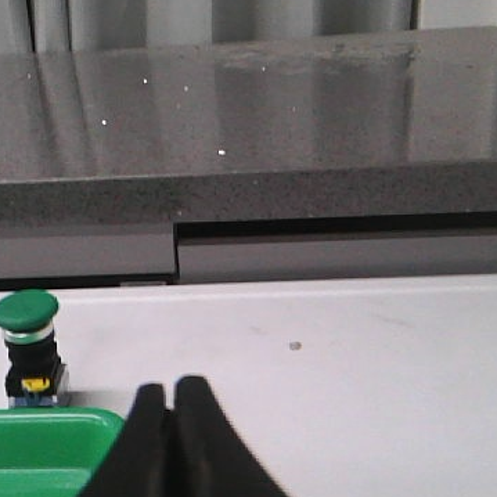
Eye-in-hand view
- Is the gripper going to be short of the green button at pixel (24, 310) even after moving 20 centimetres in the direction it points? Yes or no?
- yes
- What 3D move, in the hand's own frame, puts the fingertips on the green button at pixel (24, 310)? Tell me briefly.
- Go 8.4 centimetres left, 9.7 centimetres down and 24.6 centimetres forward.
